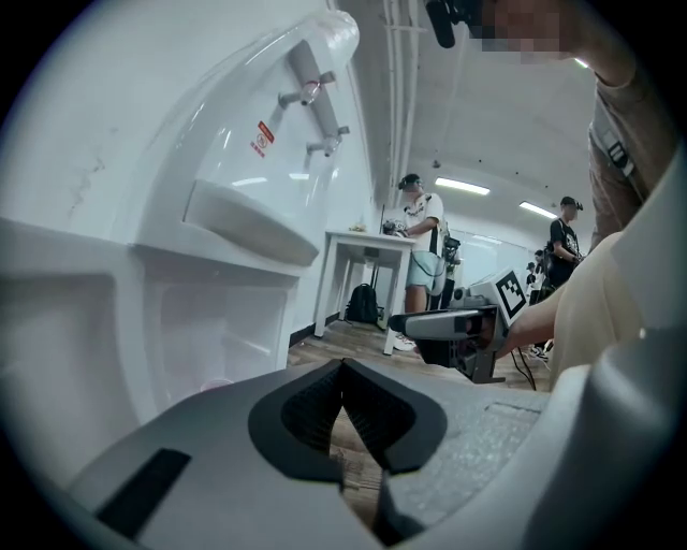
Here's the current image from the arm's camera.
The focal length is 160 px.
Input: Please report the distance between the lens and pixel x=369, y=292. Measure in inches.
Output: 84.9 in
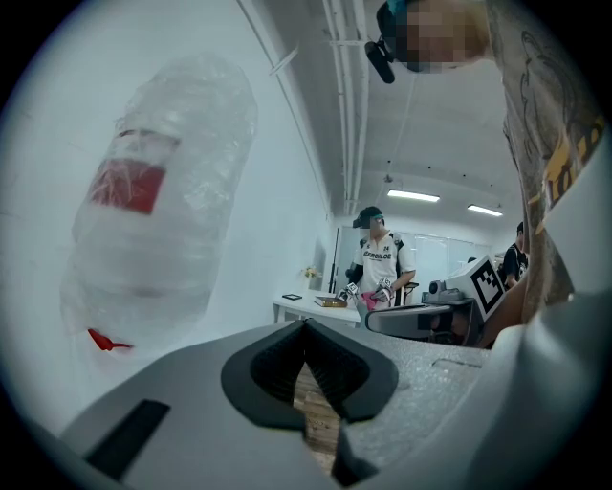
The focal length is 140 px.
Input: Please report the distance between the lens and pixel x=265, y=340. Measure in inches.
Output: 2.8 in
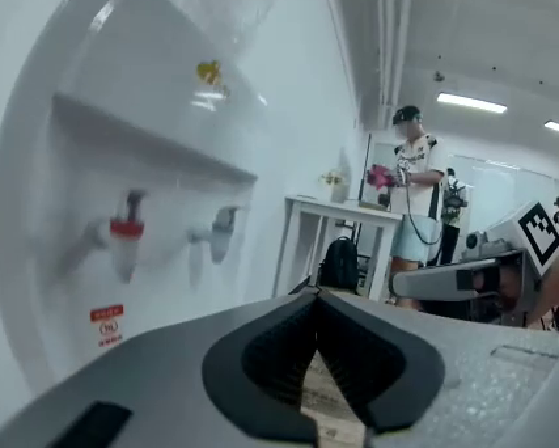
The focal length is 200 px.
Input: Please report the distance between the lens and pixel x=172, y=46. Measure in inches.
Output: 4.6 in
